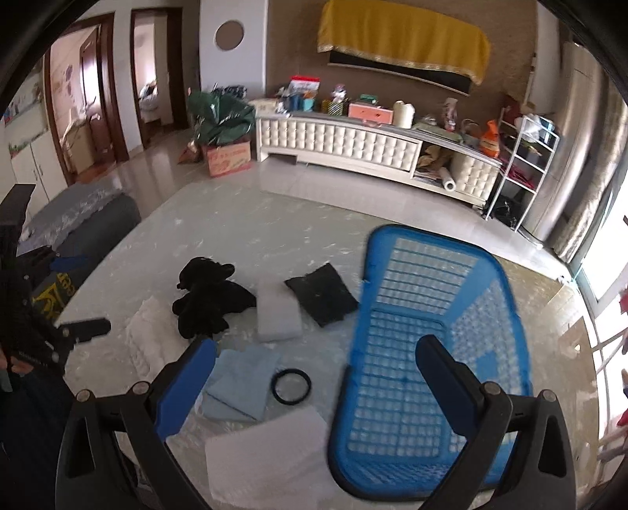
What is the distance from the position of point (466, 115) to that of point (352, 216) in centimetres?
149.8

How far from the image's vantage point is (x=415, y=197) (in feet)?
4.477

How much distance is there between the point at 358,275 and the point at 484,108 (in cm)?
168.5

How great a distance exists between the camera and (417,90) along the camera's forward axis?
1.154 metres

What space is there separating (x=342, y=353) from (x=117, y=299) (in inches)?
12.90

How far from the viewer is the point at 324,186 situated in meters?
1.342

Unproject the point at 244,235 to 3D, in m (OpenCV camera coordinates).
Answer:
(-0.117, -0.050, 0.373)

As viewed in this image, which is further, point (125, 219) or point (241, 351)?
point (125, 219)

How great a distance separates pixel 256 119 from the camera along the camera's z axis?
4.224ft

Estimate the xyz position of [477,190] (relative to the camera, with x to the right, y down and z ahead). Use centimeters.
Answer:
(106.2, -50.8, 127.2)

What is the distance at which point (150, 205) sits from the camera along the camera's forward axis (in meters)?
1.157

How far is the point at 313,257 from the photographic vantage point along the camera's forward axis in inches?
13.78

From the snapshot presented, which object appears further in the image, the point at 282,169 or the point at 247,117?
the point at 282,169

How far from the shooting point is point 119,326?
0.771ft

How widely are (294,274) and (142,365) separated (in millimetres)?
234

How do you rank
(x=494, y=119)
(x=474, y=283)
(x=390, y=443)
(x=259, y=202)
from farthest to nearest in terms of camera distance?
(x=494, y=119), (x=259, y=202), (x=474, y=283), (x=390, y=443)

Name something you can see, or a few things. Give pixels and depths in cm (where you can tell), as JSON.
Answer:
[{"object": "folded white quilted cloth", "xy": [149, 337], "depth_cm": 23.4}, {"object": "TV cabinet", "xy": [353, 145], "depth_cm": 132.6}, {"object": "black plush toy", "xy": [208, 294], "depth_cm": 23.1}, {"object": "dark cloth", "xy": [322, 294], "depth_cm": 29.0}, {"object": "black ring", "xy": [293, 387]}, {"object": "blue mesh basket", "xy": [392, 372]}]

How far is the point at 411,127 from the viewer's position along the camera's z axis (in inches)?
46.04
